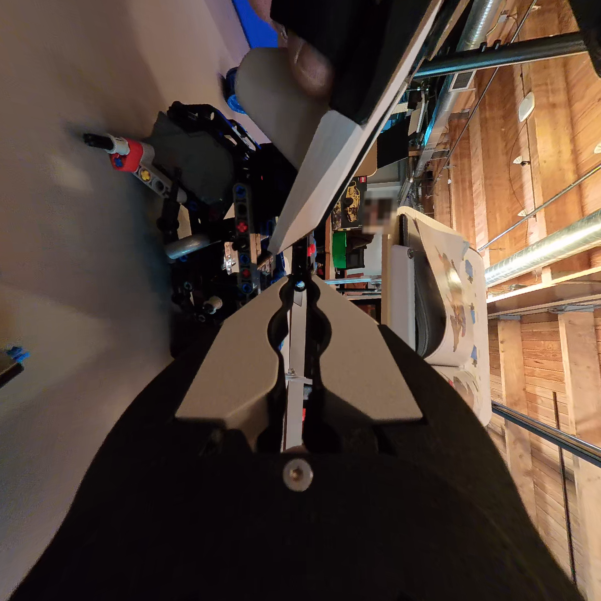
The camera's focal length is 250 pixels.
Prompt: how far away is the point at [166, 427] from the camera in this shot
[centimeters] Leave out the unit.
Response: 6

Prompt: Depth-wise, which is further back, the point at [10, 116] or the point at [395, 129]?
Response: point at [395, 129]

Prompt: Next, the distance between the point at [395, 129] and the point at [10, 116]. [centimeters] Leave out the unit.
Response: 226

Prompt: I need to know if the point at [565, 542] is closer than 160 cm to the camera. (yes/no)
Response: no

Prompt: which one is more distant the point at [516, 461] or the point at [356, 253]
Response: point at [516, 461]

